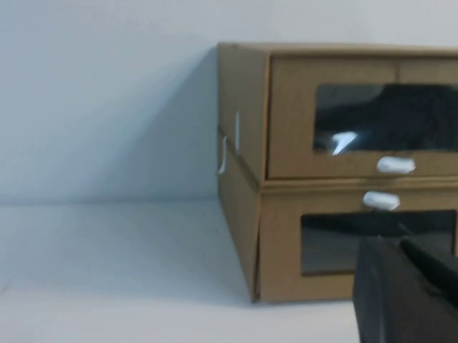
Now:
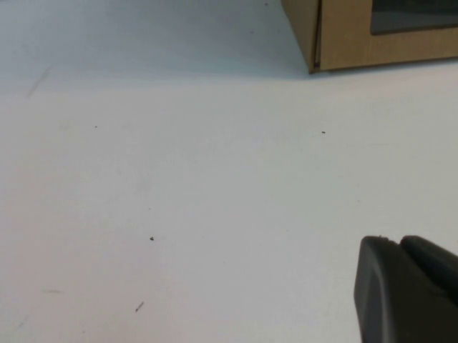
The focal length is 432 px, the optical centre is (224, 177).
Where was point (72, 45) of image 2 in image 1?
[36, 258]
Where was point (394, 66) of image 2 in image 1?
[324, 300]
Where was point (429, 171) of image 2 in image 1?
out of view
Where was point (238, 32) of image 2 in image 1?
[191, 254]
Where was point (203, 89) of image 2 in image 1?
[155, 313]
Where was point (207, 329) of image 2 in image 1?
out of view
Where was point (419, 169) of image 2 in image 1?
out of view
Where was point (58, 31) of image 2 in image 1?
[25, 242]
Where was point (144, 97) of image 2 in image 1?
[98, 319]
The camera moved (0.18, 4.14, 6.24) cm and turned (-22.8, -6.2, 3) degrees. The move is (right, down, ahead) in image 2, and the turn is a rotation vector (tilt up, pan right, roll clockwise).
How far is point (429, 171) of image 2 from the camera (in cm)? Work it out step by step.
Same point in image 1: out of view, so can't triangulate
Depth by eye: about 31.1 cm
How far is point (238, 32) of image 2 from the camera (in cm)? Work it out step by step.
Same point in image 1: (191, 254)
Lens distortion: small
With the camera's turn undone = (191, 254) rotated by (22.8, 6.2, -3) degrees = (238, 80)
Disparity in y = 80 - 32 = 48 px
Pixels from centre = 80 - 177 = -97 px
Depth = (focal length * move down - pixels from centre * move ahead) / disparity = (432 * 4.14 - (-97) * 6.24) / 48 = (1788.48 - (-605.28)) / 48 = 2393.76 / 48 = 49.9 cm
